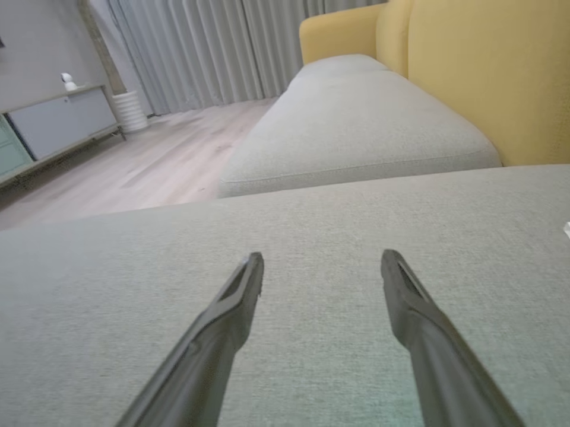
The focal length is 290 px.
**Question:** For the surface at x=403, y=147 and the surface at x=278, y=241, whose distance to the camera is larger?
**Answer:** The surface at x=403, y=147.

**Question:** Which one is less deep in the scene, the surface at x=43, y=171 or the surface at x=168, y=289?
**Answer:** The surface at x=168, y=289.

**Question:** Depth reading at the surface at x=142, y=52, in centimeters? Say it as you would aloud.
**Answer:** Three hundred sixty-four centimetres.

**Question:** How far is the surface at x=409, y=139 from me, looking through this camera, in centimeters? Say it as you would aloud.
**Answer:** Fifty-four centimetres.

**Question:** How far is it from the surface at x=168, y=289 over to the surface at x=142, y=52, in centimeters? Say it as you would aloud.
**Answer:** Four hundred eighteen centimetres.

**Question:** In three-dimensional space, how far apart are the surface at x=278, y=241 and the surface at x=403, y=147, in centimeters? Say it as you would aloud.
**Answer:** Thirty-six centimetres.

